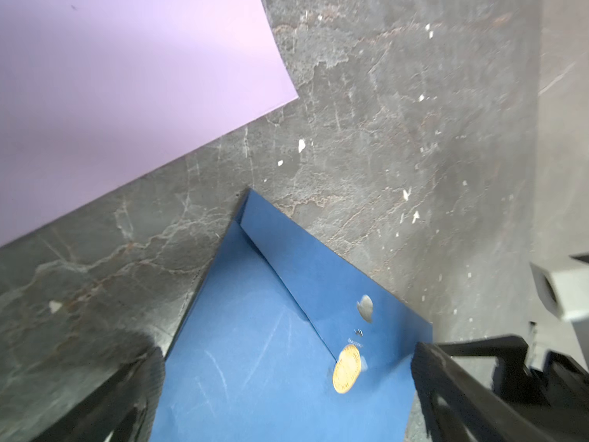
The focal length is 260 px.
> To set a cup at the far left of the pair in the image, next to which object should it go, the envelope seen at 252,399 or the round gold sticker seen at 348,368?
the envelope
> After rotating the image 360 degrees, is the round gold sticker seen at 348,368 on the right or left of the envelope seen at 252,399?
right
